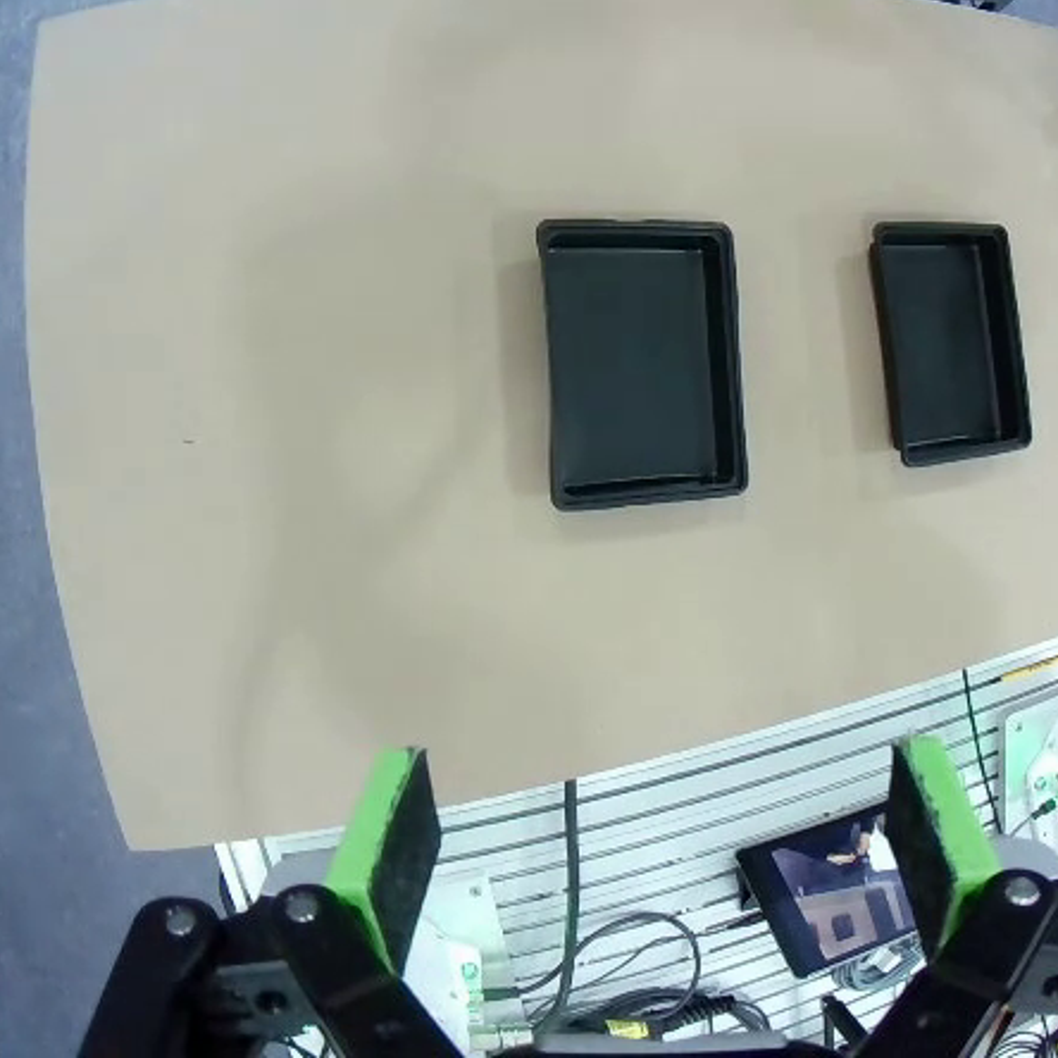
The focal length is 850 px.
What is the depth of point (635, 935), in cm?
77.0
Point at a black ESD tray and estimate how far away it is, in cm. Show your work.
Position in the image: (642, 306)
Edges: (551, 365), (737, 355)
Apparent size = √((737 - 551)² + (365 - 355)²) = 186 px
Real size ≈ 12.9 cm
Distance from the camera = focal length × real size / apparent size = 850 × 12.9 / 186 = 59.0 cm
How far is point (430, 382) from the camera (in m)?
0.543
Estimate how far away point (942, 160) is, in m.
0.665
